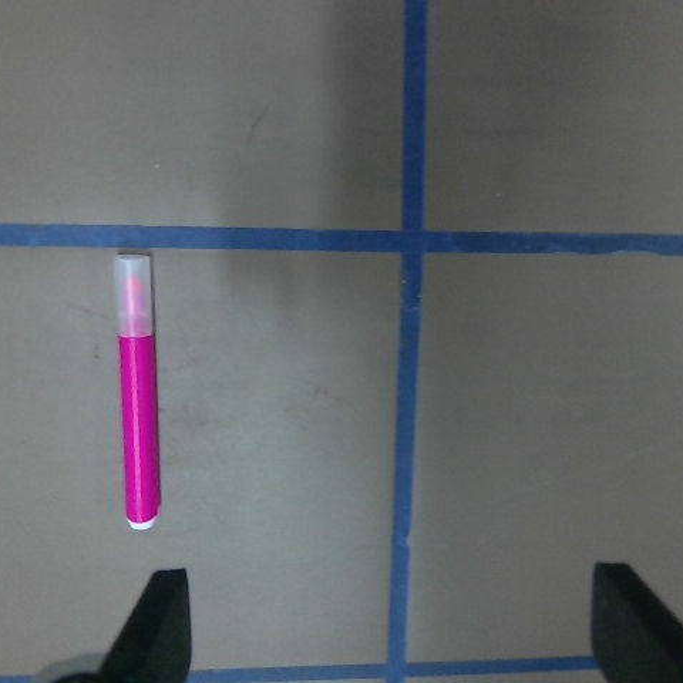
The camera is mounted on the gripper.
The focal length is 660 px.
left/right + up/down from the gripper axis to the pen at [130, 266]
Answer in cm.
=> left 10.5 cm; up 7.6 cm
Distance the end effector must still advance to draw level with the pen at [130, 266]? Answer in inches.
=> 5.6 in
